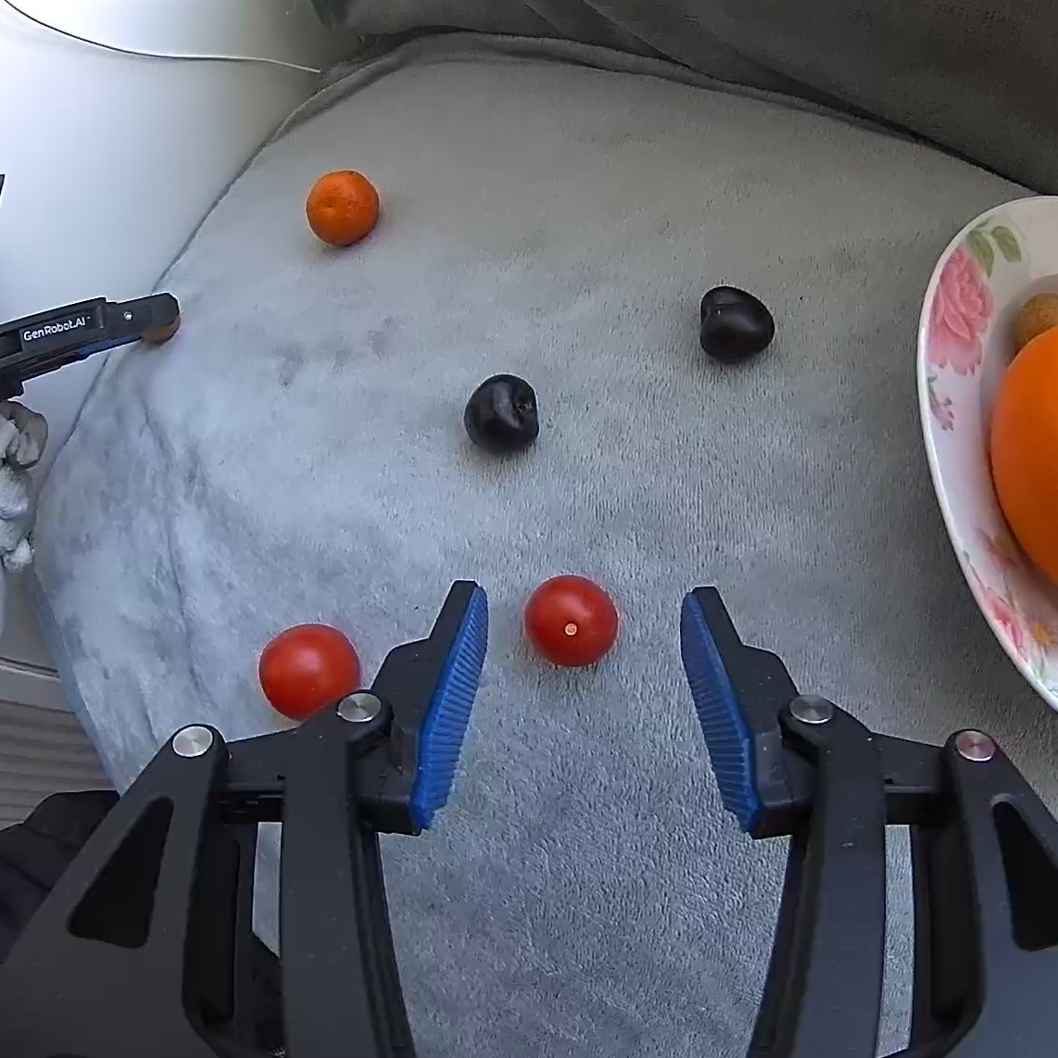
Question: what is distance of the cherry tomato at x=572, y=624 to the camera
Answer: 14.0 cm

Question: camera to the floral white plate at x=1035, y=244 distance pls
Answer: 13.9 cm

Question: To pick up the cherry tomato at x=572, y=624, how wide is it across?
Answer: 2.4 cm

